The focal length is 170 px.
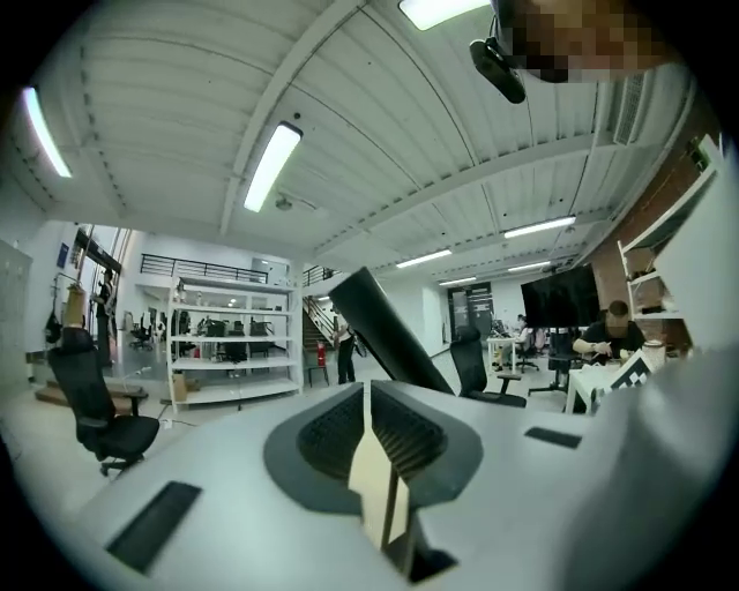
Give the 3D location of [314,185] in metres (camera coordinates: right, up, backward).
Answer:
(-0.689, 1.379, -1.919)

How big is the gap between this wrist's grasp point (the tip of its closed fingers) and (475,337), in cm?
179.9

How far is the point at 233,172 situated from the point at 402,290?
5082 millimetres

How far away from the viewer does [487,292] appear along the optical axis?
14.955ft

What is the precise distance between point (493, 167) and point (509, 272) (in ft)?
13.138

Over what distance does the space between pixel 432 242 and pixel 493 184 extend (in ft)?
6.044

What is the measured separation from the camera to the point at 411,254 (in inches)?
166.11

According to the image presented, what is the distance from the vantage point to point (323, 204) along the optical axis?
2.323 metres

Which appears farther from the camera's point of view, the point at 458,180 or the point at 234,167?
the point at 458,180

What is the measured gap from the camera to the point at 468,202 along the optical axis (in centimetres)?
224.0

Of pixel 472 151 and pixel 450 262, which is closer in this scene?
pixel 472 151

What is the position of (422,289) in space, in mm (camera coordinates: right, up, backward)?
(1586, 188, -5179)

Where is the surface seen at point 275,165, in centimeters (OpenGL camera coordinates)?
(-80.7, 111.2, -118.2)

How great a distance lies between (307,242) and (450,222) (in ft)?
9.203

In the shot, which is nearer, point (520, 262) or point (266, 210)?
point (266, 210)

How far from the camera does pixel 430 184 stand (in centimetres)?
195.7

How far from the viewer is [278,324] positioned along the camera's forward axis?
608.8 cm

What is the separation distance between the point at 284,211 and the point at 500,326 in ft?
15.369

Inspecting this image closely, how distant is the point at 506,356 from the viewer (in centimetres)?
332.9

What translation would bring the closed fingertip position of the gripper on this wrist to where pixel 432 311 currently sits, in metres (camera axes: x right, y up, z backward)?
(1.957, -0.443, -5.183)

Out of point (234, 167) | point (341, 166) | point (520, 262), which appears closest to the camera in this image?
point (234, 167)

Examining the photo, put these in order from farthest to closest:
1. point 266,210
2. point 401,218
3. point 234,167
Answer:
point 401,218
point 266,210
point 234,167

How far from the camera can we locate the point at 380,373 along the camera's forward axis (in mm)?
4170

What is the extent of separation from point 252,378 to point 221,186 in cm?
318.4

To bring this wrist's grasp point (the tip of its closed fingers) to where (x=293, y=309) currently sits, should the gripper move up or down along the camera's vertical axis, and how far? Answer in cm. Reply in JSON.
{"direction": "down", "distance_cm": 22.1}

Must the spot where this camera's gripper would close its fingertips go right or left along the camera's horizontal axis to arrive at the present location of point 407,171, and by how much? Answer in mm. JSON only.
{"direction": "right", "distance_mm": 425}

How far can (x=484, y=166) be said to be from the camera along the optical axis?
4.868ft
